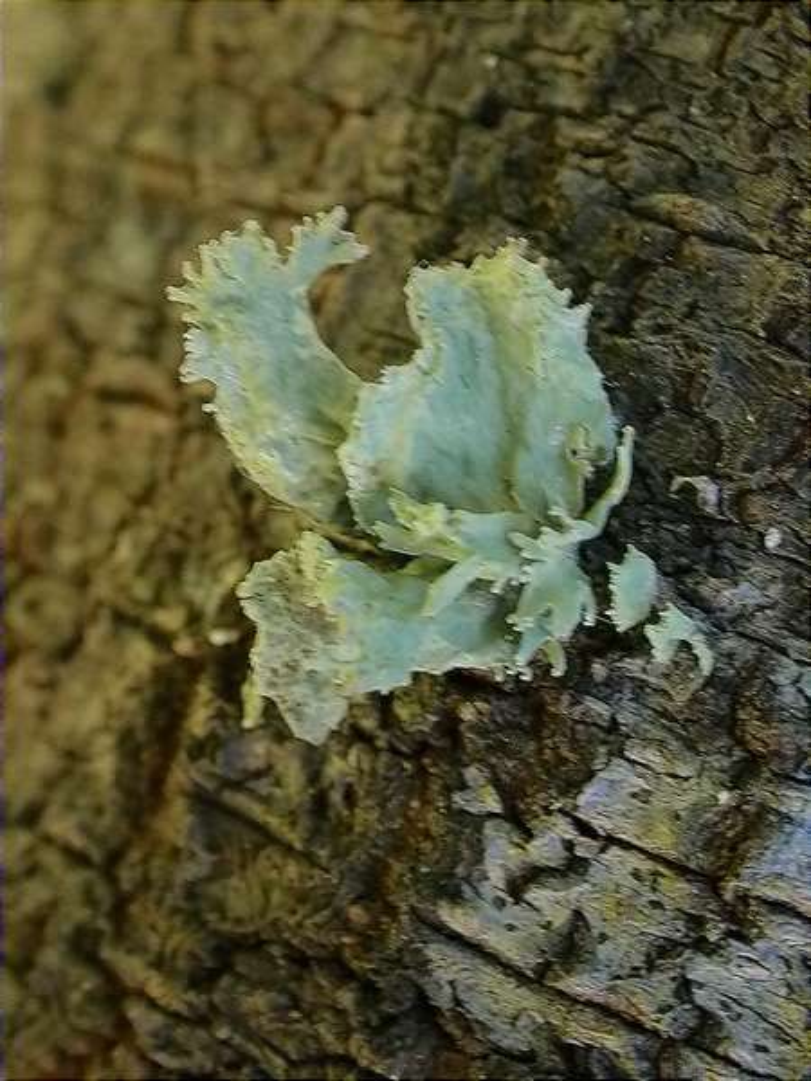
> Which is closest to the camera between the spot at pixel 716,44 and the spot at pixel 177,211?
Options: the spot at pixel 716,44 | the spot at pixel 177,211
the spot at pixel 716,44
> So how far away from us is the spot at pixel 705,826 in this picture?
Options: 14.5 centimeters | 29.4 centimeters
14.5 centimeters
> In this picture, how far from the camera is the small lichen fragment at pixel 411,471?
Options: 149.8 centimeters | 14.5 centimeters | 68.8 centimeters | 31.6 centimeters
14.5 centimeters
